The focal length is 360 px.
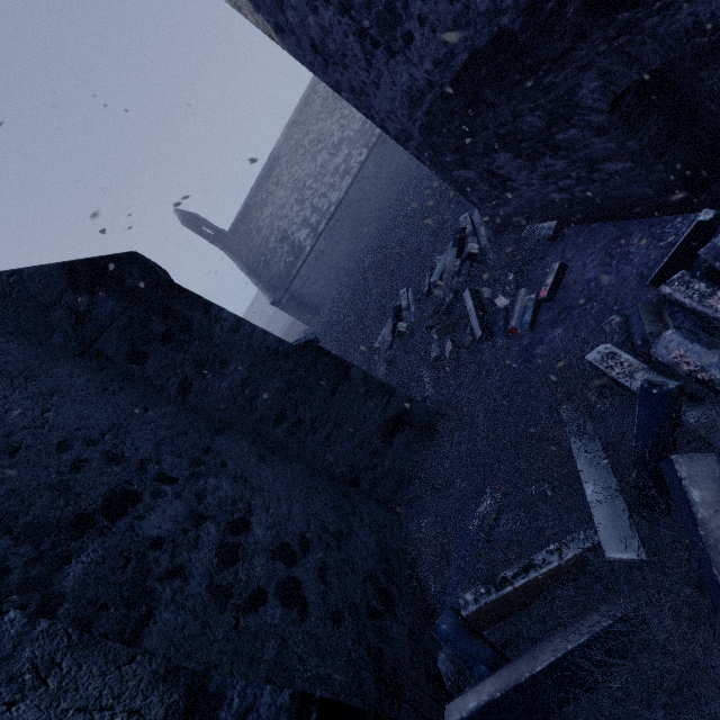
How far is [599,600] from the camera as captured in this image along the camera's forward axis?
2.13 metres

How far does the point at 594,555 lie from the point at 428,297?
5.86 m

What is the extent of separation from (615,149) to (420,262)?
586 centimetres

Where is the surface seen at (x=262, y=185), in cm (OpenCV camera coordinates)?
(-754, -1356, 2791)

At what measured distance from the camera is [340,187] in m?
23.5

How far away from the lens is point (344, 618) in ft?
8.47

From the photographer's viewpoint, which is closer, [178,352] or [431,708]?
[431,708]

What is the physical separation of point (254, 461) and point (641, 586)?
2.98m

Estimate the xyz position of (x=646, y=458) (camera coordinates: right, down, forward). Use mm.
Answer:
(1657, 570, 2084)

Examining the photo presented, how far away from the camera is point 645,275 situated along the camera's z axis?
3400 millimetres

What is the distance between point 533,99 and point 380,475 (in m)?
4.00

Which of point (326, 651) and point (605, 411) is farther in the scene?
point (605, 411)

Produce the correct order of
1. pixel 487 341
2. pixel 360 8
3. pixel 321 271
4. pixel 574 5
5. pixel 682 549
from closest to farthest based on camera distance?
pixel 682 549, pixel 574 5, pixel 360 8, pixel 487 341, pixel 321 271

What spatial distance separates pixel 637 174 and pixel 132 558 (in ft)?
16.1

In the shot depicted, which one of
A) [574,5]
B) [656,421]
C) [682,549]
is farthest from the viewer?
[574,5]

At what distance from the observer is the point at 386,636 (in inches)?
105

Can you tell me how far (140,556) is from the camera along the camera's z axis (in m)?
2.12

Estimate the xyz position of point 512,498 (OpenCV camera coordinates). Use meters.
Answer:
(1.24, 1.13, 2.93)

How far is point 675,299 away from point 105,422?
173 inches

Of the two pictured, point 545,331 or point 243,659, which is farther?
point 545,331

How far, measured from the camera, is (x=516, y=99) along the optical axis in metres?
3.28

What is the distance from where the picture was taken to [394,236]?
14664 mm

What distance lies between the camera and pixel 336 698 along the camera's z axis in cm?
209
